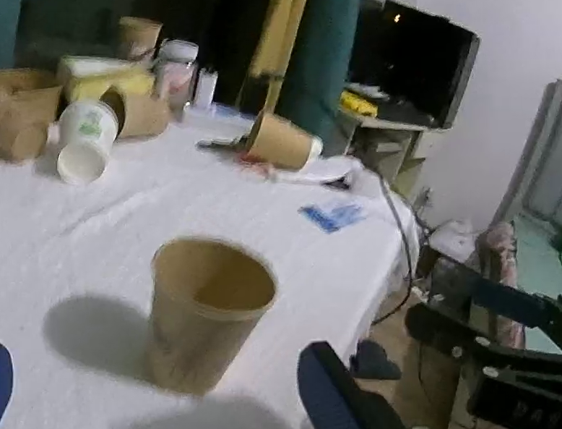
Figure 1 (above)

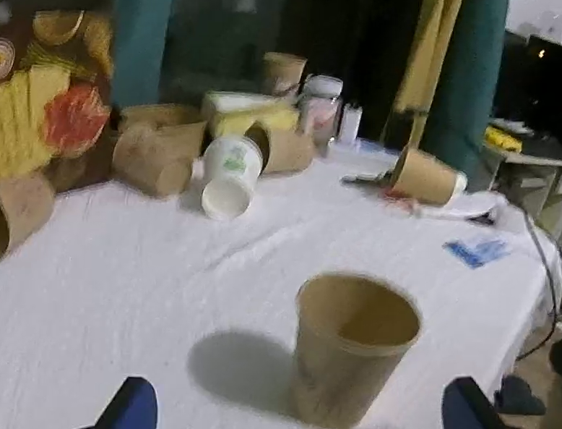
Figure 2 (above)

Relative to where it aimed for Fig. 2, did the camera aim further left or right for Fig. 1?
right

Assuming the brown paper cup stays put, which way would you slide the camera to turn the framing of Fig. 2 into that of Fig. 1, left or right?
right

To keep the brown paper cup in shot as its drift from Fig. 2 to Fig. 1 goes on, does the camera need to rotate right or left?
left

